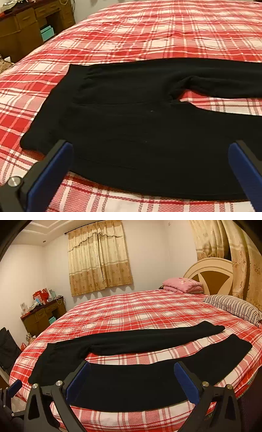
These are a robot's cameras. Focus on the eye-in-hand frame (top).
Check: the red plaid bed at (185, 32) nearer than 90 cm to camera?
yes

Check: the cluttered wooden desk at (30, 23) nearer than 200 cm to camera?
yes

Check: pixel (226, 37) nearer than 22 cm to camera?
no

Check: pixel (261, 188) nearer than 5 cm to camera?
no

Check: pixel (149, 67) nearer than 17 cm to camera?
no

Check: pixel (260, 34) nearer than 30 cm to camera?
no

